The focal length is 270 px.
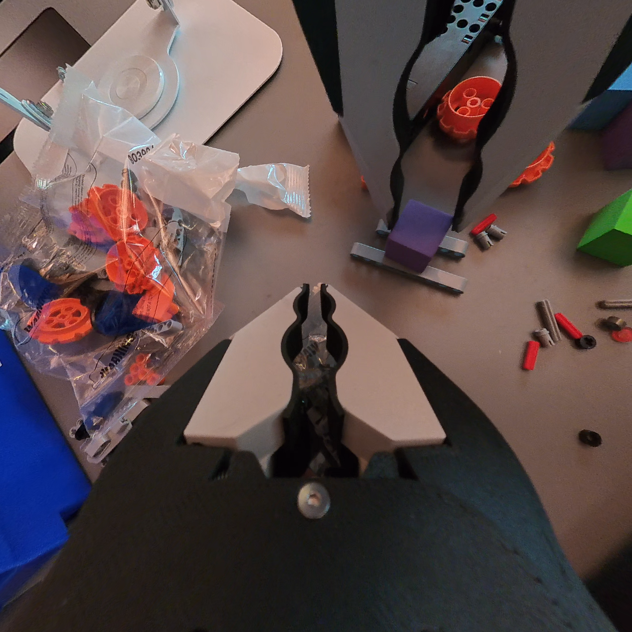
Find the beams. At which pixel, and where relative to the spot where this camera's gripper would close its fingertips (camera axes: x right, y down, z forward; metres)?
[442, 277], offset (0.075, -0.007, 0.004)

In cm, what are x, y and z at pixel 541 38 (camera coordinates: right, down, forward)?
(5.6, -6.9, 6.6)

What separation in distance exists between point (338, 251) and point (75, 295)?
0.189 m

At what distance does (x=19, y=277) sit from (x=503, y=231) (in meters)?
0.321

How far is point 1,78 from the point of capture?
0.875 ft

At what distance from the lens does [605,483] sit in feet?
0.435

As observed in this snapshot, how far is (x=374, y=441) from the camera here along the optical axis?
6.5cm

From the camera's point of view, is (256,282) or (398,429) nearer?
(398,429)

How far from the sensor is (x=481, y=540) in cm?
4.4

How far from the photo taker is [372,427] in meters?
0.066

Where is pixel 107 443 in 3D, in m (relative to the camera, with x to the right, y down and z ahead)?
(-0.137, 0.084, 0.174)

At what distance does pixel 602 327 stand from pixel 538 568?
0.159 meters

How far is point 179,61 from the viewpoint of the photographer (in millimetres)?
223

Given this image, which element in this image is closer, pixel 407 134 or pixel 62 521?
pixel 407 134

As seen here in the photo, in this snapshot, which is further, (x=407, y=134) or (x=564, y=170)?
(x=564, y=170)

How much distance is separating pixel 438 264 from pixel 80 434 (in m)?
0.267

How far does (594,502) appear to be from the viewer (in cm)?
13.2

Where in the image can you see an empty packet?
(277, 188)

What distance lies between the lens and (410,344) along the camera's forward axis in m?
0.093

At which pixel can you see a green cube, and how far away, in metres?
[612, 236], 0.132 metres
